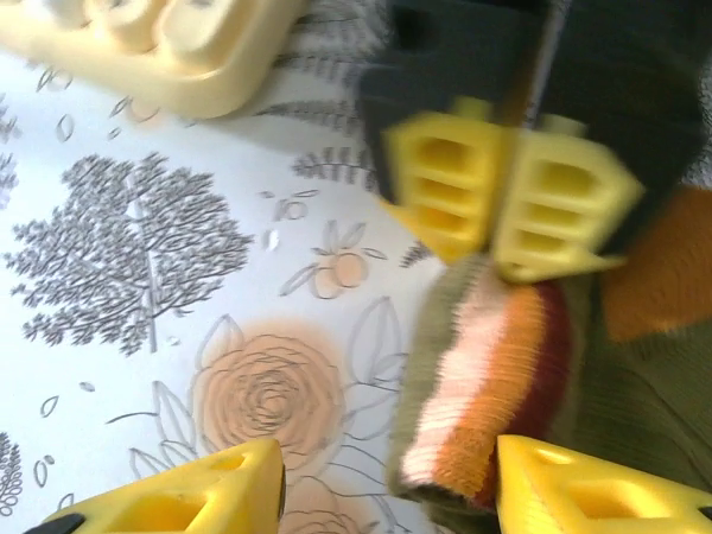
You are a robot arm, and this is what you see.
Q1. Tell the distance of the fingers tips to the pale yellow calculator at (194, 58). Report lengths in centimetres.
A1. 11.4

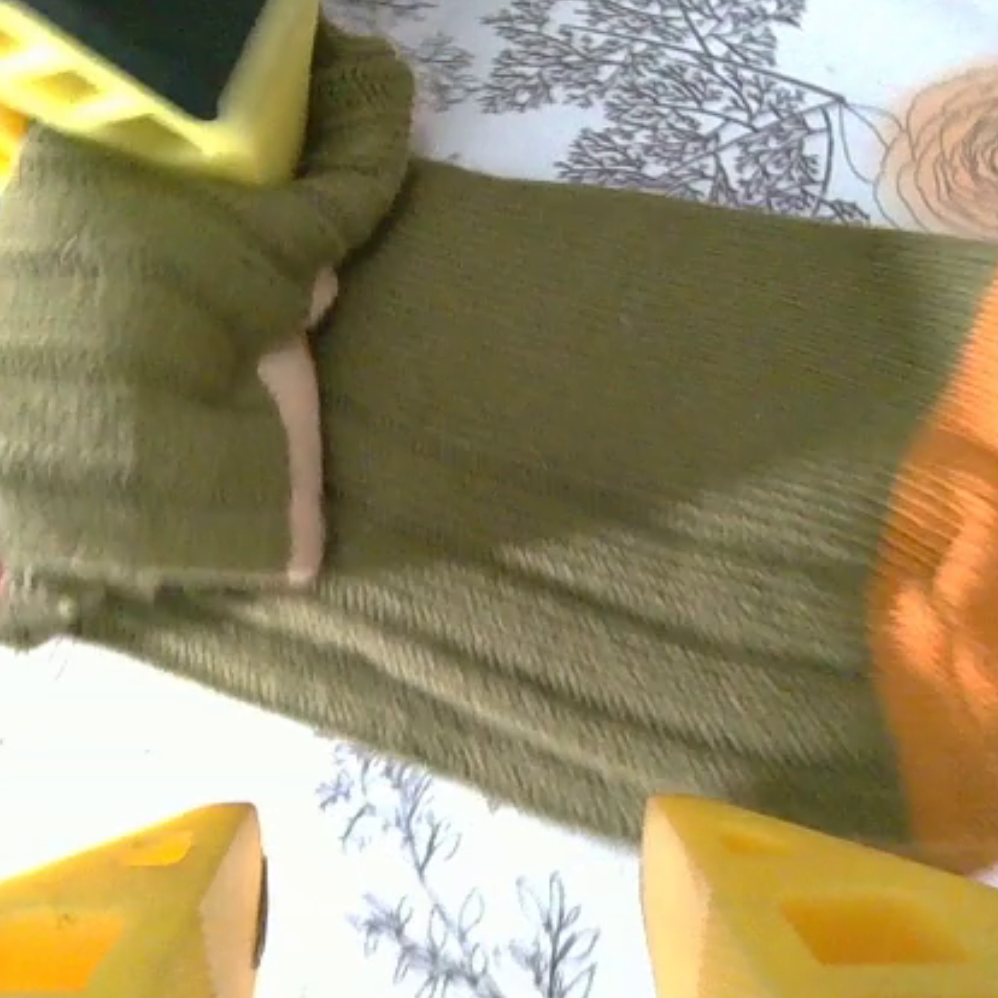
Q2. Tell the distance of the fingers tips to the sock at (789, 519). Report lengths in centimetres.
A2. 6.1

